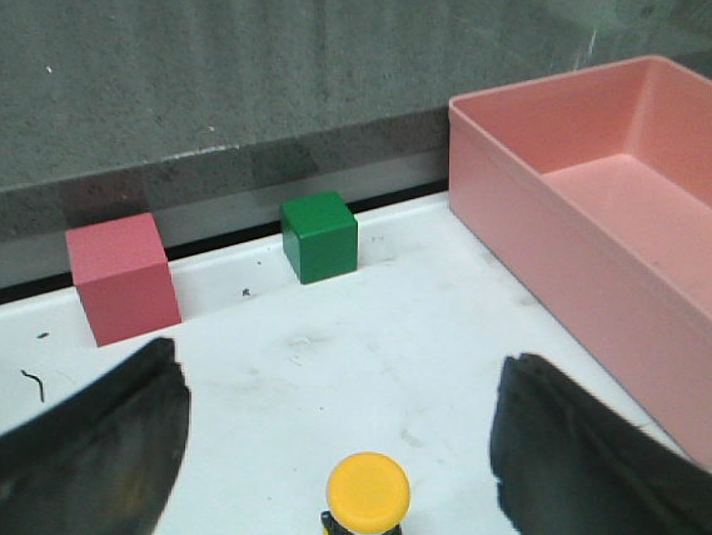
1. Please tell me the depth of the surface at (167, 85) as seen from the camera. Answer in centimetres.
Somewhere near 53.6 cm.
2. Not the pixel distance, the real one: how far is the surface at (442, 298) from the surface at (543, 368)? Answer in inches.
approx 14.9 in
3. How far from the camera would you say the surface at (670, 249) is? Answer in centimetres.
About 52.2 cm.
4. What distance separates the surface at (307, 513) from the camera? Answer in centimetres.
About 34.8 cm from the camera.
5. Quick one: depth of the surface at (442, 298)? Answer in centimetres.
Estimated at 47.7 cm.
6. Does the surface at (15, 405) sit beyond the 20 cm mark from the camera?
yep
